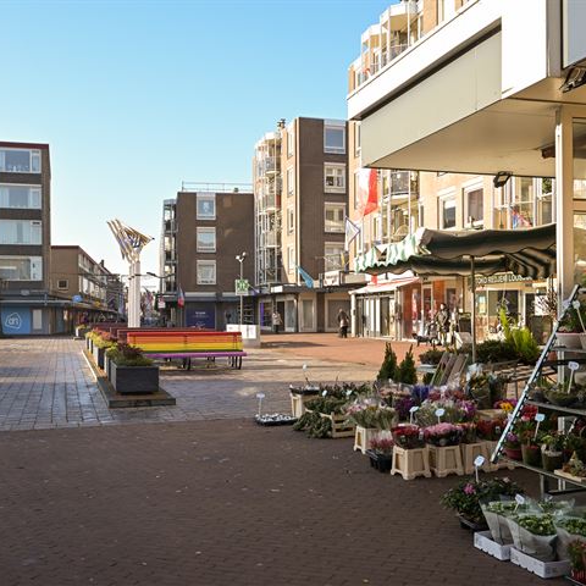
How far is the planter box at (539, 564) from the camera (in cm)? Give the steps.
Edge pixels: (509, 557), (568, 573)
True size ≈ 38.5 cm
Apparent size = sqrt((568 - 509)^2 + (573 - 557)^2) = 61 px
Focal length ≈ 710 px
Depth = focal length * true size / apparent size = 710 * 38.5 / 61 = 448.1 cm
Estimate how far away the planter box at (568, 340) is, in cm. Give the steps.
Edge pixels: (555, 341), (580, 342)
True size ≈ 19.8 cm
Apparent size = sqrt((580 - 555)^2 + (342 - 341)^2) = 25 px
Depth = focal length * true size / apparent size = 710 * 19.8 / 25 = 562.3 cm
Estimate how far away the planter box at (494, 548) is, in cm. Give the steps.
Edge pixels: (473, 535), (510, 554)
True size ≈ 29.0 cm
Apparent size = sqrt((510 - 473)^2 + (554 - 535)^2) = 42 px
Depth = focal length * true size / apparent size = 710 * 29.0 / 42 = 490.2 cm
